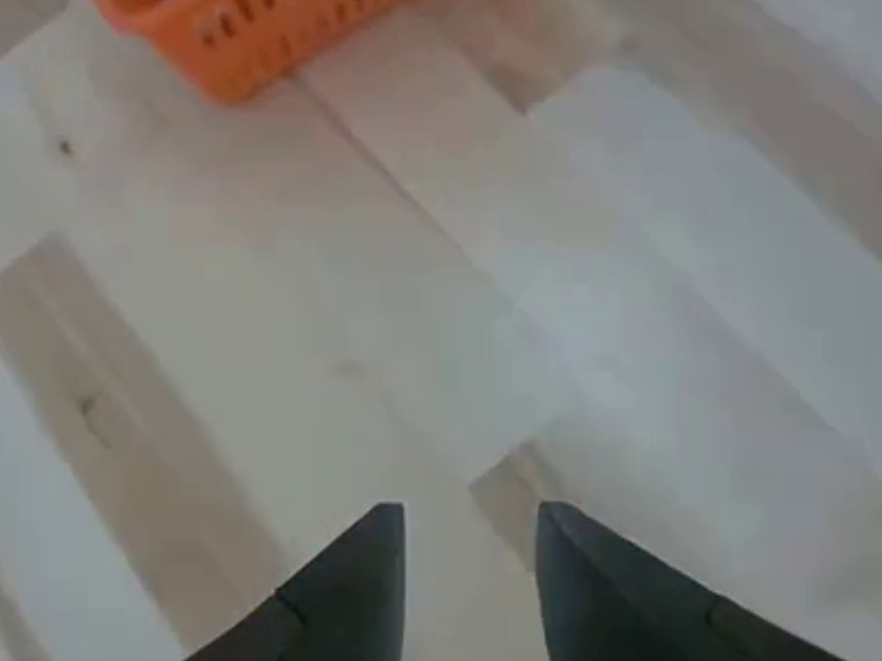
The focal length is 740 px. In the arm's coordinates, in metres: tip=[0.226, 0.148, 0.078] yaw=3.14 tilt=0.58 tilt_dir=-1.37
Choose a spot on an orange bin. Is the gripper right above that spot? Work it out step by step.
Orange bin: at (233, 35)
Going straight down, the gripper lands at: (484, 543)
Error right in the image: about -0.068 m
Error up in the image: about 0.143 m
Image right, in the arm's axes = (cos(yaw), sin(yaw)) = (cos(3.14), sin(3.14)) = (-1.000, 0.002)
Image up, in the arm's axes = (-sin(yaw), cos(yaw)) = (-0.002, -1.000)
Move = error right * image right + error up * image up = -0.068 * (-1.000, 0.002) + 0.143 * (-0.002, -1.000) = (0.068, -0.143) m
Goal = tip + move = (0.226, 0.148) + (0.068, -0.143) = (0.294, 0.005) m
Distance to move = sqrt(0.068^2 + (-0.143)^2) = 0.158 m
Lined up (within 0.02 m)? 0.158 >= 0.02, so no
